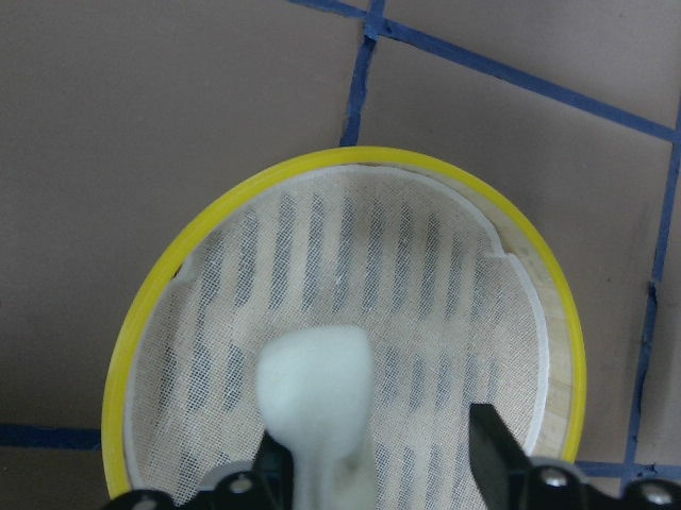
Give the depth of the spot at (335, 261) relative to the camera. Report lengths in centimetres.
about 24.7cm
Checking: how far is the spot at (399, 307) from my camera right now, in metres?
about 0.260m
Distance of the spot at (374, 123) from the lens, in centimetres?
about 27.6cm
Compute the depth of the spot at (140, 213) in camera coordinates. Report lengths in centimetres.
about 23.9cm
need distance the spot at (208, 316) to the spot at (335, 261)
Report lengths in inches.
about 2.6in
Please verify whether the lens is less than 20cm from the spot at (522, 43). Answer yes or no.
no
